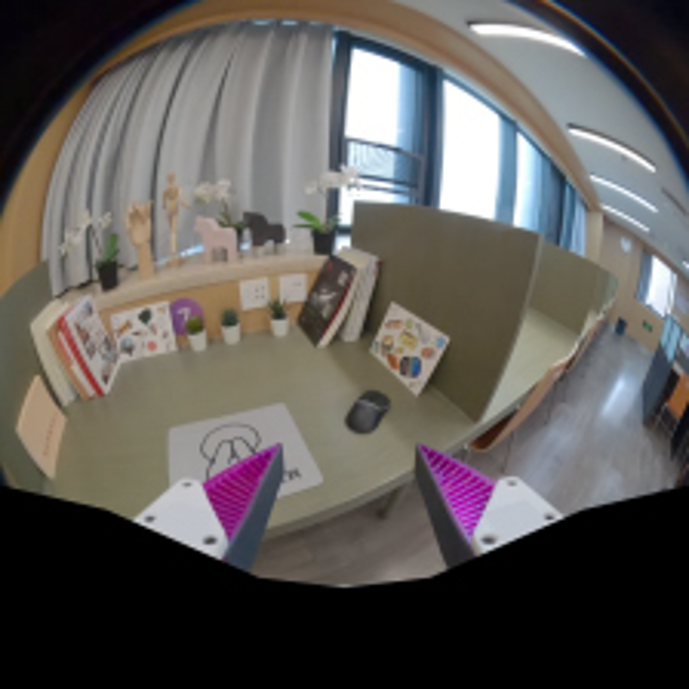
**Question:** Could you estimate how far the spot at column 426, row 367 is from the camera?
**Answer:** Roughly 57.4 cm.

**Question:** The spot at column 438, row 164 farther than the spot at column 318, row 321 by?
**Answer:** It's 54.1 cm deeper.

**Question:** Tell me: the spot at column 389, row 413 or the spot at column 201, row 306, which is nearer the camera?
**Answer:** The spot at column 389, row 413 is closer.

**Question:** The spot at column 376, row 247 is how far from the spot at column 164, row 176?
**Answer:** ~86.3 cm

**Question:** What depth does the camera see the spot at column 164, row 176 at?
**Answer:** Its depth is about 68.8 cm.

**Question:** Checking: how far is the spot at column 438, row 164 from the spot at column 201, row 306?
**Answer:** Straight line: 151.4 cm.

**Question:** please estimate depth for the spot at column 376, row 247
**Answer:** It's roughly 69.7 cm from the lens.

